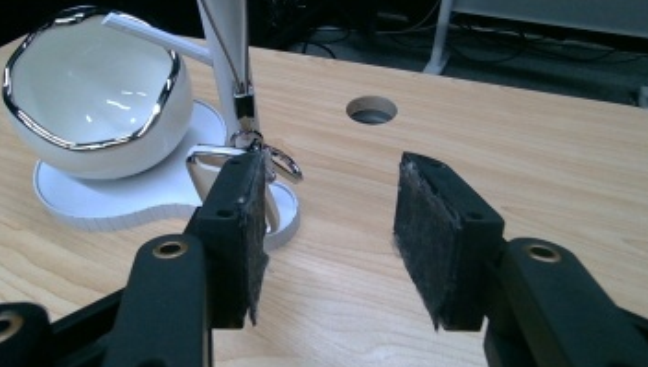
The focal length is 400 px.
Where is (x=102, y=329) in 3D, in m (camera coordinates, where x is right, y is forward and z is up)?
(-0.037, 0.064, -0.024)

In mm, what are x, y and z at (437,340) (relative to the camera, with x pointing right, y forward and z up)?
(65, 236, -90)

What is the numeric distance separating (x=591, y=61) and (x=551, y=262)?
6.626ft

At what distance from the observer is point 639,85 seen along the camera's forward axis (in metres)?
1.566

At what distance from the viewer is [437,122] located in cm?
38.2

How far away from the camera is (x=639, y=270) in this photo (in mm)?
267

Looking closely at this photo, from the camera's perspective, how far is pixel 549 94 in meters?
0.409

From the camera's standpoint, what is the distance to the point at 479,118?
1.261ft

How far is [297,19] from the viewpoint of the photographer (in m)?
1.841

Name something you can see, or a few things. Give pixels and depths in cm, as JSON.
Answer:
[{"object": "bowl stand", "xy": [140, 192], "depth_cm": 30.8}]

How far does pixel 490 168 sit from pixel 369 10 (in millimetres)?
1497

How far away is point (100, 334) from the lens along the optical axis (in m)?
0.064

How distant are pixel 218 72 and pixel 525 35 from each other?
1956 mm

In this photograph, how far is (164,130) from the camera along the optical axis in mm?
288

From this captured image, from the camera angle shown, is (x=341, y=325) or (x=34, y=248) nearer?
(x=341, y=325)

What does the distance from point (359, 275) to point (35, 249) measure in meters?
0.241

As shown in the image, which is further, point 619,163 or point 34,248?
point 619,163

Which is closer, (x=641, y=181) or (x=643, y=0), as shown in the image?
(x=641, y=181)
